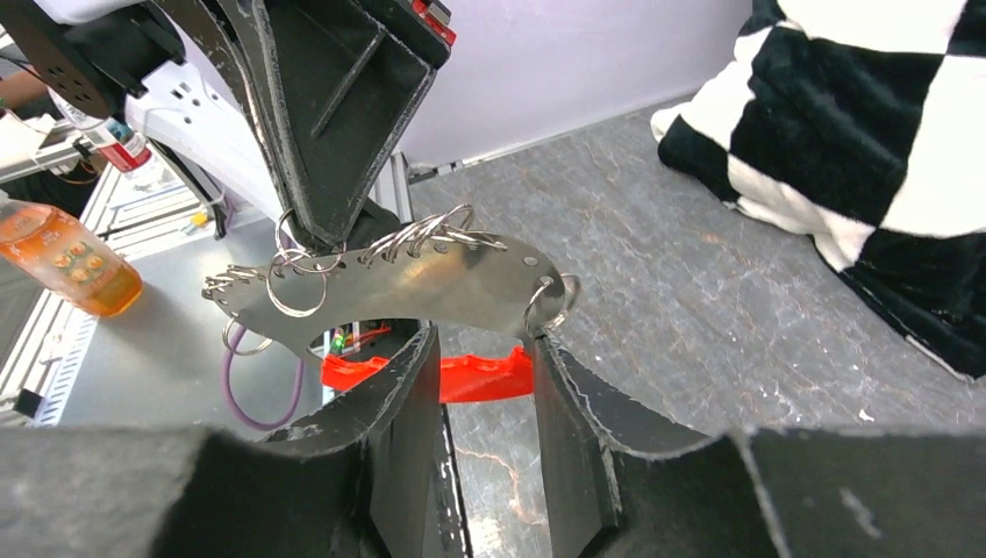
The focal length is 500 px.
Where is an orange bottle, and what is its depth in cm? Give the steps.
Position in the image: (49, 244)
Endpoints: (41, 282), (82, 226)
Apparent span = √((82 − 41)² + (282 − 226)²) = 69 px
Actual span ≈ 8.3 cm
Distance = focal length × actual span ÷ apparent span = 500 × 8.3 ÷ 69 = 60.1 cm
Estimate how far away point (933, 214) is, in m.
0.42
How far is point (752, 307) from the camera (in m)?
0.50
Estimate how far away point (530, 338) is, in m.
0.16
